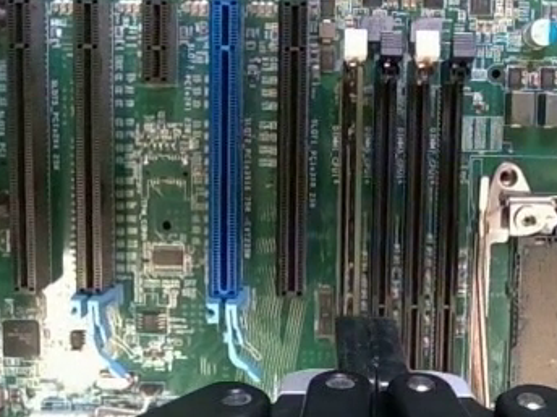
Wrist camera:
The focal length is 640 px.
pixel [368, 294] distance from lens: 20 centimetres.
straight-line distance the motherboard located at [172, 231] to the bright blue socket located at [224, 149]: 3 centimetres.
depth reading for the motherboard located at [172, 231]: 20 centimetres.
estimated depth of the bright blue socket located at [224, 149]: 19 centimetres.
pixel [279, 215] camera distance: 20 centimetres.
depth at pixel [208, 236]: 20 centimetres.
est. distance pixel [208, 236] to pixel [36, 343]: 7 centimetres.
